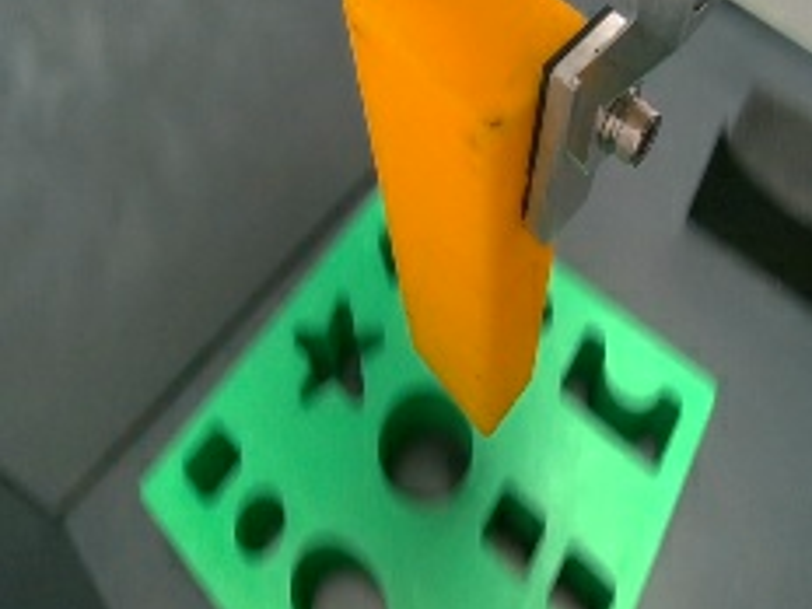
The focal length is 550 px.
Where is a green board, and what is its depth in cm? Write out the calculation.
Pixel: (295, 474)
Edge pixels: (211, 395), (649, 564)
Size in pixels = √((649 - 211)² + (564 - 395)²) = 469 px
True size ≈ 24.5 cm
Distance from the camera = focal length · true size / size in pixels = 550 · 24.5 / 469 = 28.7 cm
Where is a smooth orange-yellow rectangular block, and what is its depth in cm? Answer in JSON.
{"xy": [453, 43], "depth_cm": 11.8}
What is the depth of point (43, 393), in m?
0.330
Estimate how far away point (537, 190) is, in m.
0.125
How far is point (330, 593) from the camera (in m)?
0.312
